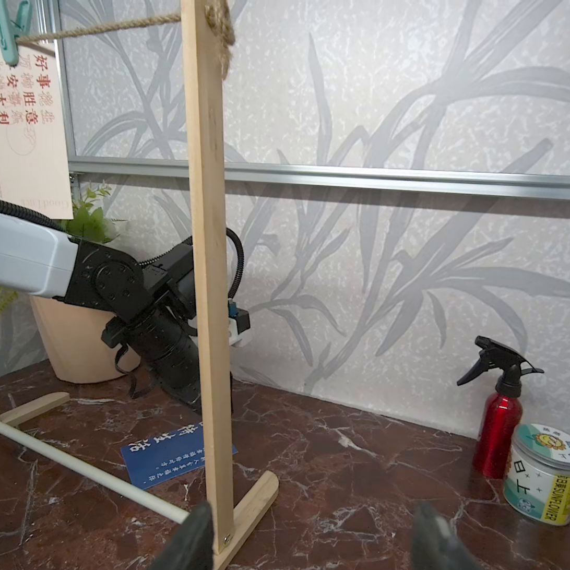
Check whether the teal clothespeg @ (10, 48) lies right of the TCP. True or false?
False.
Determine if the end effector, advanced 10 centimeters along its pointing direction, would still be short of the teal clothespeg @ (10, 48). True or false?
True.
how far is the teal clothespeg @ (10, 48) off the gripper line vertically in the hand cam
Up: 14.6 centimeters.
